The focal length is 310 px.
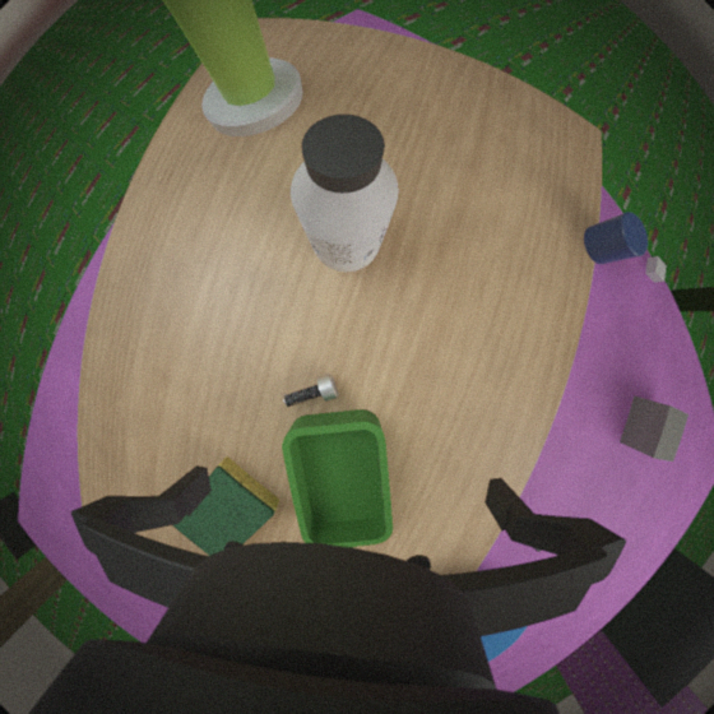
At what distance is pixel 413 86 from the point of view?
0.20 metres

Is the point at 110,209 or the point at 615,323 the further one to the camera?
the point at 110,209

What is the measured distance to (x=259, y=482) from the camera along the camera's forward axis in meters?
0.23

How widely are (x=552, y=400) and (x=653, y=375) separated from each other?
6.60 inches

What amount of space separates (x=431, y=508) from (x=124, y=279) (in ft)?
1.10

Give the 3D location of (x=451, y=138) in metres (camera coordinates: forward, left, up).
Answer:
(0.211, -0.081, 0.187)

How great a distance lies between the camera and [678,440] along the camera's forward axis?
191 millimetres

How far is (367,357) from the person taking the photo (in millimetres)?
226

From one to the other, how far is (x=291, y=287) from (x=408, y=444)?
5.87 inches

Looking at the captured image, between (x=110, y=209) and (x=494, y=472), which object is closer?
(x=494, y=472)

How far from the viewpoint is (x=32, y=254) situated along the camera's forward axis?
0.82m

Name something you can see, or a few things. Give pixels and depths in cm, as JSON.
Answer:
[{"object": "sponge", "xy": [228, 509], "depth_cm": 20.9}, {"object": "bottle", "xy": [344, 198], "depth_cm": 11.1}, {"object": "bolt", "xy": [314, 392], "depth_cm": 21.3}, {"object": "block", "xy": [654, 429], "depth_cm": 19.9}, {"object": "tray", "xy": [339, 478], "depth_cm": 23.1}, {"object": "cylinder", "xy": [616, 239], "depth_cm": 17.8}]

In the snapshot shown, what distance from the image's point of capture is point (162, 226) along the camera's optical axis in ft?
0.69

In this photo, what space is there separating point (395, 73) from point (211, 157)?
18.8cm

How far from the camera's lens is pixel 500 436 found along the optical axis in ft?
0.77

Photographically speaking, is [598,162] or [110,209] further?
[110,209]

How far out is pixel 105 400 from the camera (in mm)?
224

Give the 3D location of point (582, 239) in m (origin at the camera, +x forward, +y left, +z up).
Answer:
(0.221, -0.210, 0.110)
